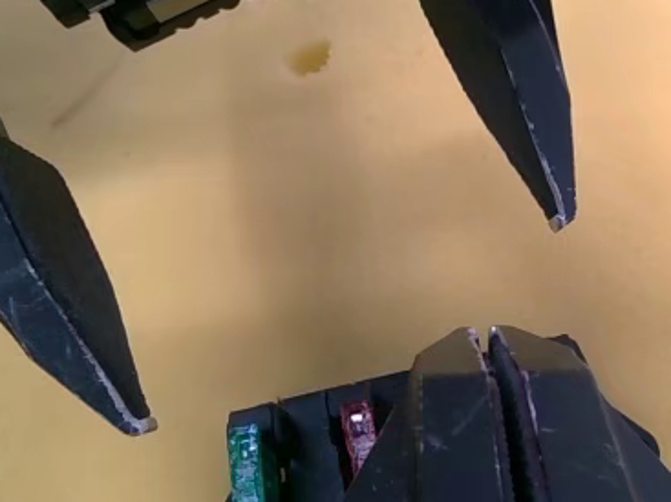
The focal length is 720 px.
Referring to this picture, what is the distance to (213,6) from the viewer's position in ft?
0.478

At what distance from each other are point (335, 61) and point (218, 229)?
58 millimetres

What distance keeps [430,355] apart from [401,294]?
0.066 metres

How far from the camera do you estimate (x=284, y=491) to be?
119 mm

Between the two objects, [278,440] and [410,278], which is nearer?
[278,440]

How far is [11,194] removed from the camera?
111 millimetres

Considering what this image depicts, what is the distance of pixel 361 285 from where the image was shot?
161mm

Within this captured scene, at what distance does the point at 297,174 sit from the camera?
0.182 m

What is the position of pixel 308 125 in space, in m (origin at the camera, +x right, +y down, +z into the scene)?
(-0.007, -0.032, 0.190)

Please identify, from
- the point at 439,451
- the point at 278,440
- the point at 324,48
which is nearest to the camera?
the point at 439,451

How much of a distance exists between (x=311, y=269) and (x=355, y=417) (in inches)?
1.94

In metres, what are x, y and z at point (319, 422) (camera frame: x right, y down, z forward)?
(-0.003, 0.030, 0.126)

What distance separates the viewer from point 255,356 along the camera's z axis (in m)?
0.156

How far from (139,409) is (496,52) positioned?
7.7cm

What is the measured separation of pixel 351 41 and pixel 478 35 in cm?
8.9

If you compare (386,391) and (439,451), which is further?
(386,391)

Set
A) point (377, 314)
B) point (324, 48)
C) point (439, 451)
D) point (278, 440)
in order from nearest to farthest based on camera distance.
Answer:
1. point (439, 451)
2. point (278, 440)
3. point (377, 314)
4. point (324, 48)

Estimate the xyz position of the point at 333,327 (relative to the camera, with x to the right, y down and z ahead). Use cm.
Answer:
(0.0, 1.7, 15.7)

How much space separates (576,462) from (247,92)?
15.6 cm

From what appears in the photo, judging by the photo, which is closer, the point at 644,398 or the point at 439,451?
the point at 439,451

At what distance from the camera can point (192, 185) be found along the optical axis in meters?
0.186

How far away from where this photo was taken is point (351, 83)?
19.4 cm

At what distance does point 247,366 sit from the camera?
0.508 ft
